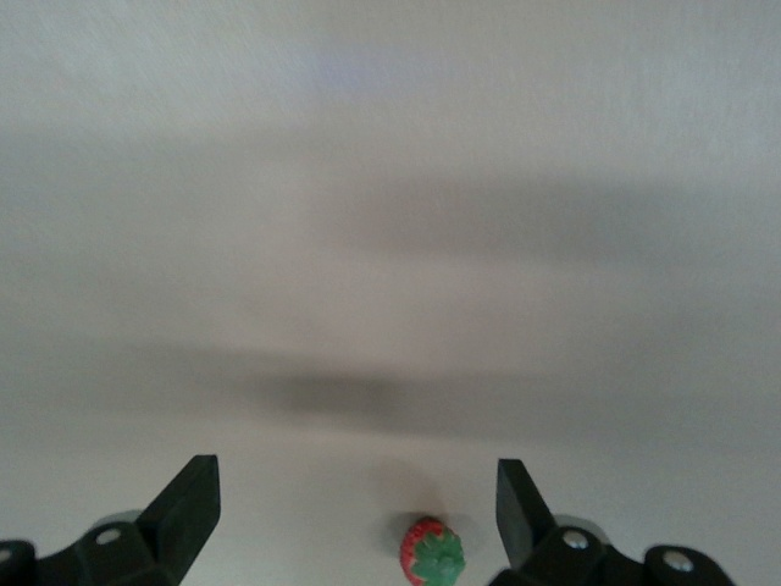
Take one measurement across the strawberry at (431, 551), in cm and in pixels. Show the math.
Physical size ≈ 3.1 cm
Edge pixels: (400, 551), (463, 551)
Size in pixels = 463 − 400 = 63 px
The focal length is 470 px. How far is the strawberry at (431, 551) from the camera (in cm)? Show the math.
Distance = focal length × physical size ÷ size in pixels = 470 × 3.1 ÷ 63 = 23.1 cm
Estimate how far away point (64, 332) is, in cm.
20.5
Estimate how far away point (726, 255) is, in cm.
19.8
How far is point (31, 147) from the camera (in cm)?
17.9
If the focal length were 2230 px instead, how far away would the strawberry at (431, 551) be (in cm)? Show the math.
Distance = focal length × physical size ÷ size in pixels = 2230 × 3.1 ÷ 63 = 109.7 cm
